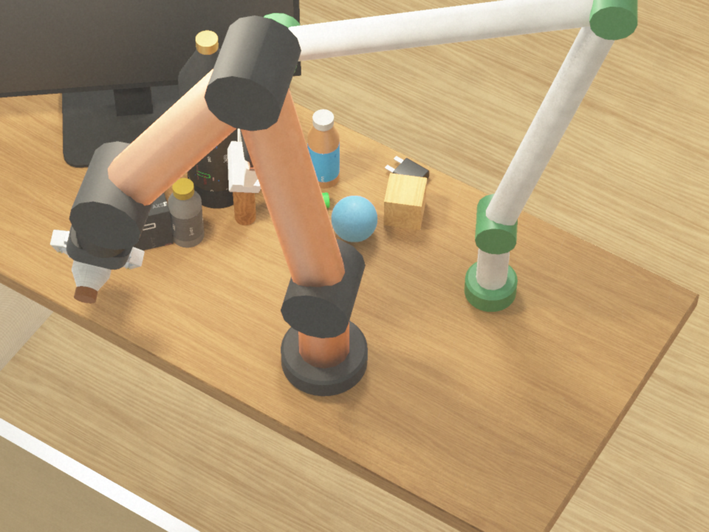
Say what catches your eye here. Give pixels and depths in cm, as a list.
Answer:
- bottle (186, 214): 281.4 cm
- block (405, 201): 285.8 cm

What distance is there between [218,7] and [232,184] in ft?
1.106

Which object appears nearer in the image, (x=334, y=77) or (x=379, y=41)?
(x=379, y=41)

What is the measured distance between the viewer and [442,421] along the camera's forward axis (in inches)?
106.02

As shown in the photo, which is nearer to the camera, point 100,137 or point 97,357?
point 100,137

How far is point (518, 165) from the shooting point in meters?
2.582

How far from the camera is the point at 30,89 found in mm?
2934

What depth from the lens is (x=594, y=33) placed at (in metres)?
2.356

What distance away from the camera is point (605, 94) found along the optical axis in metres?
4.079

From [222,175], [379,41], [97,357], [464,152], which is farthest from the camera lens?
[464,152]

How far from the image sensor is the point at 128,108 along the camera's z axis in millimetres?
3004

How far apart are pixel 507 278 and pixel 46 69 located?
0.741 meters

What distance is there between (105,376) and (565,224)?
94.0 cm

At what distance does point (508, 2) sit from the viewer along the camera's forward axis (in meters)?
2.385

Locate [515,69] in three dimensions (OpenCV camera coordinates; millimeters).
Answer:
(335, -408, 4122)

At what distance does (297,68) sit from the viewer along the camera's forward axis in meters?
2.959

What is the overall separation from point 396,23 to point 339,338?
0.465 m

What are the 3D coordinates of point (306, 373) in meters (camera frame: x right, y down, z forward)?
(-0.065, 0.146, 2.698)
